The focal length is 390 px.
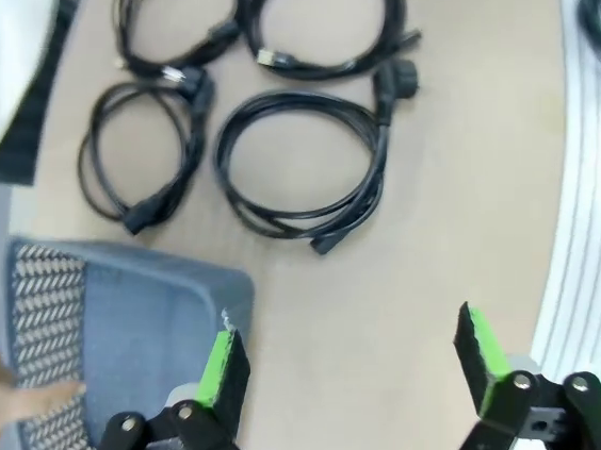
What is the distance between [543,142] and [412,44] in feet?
0.527

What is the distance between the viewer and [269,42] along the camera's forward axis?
0.365 metres

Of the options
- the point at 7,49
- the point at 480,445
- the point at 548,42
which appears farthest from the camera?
the point at 7,49

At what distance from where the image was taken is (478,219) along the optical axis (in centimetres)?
33.3

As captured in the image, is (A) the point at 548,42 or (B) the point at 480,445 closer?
(B) the point at 480,445

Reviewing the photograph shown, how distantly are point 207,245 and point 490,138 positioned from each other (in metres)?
0.293

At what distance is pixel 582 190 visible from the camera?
0.438 meters

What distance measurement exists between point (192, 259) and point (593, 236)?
0.525 m

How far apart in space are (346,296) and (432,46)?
0.258 m

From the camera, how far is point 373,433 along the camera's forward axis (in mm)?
346

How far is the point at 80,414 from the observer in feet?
1.289

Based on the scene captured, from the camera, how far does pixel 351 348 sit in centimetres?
35.1

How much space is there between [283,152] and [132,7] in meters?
0.271

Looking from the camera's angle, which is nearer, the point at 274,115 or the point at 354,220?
the point at 354,220

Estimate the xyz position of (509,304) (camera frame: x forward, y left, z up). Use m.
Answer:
(0.327, -0.200, -0.074)

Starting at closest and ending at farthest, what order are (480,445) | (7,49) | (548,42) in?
1. (480,445)
2. (548,42)
3. (7,49)

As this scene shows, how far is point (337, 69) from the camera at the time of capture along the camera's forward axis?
1.117 feet

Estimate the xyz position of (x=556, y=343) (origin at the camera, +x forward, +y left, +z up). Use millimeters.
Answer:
(446, -364, -163)

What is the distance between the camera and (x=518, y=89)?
0.326 meters

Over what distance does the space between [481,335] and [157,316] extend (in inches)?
13.58

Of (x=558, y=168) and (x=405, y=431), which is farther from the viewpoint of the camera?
(x=405, y=431)

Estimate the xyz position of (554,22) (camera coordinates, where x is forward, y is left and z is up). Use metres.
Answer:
(0.317, -0.278, 0.225)

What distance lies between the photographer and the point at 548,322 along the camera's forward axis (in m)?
0.448
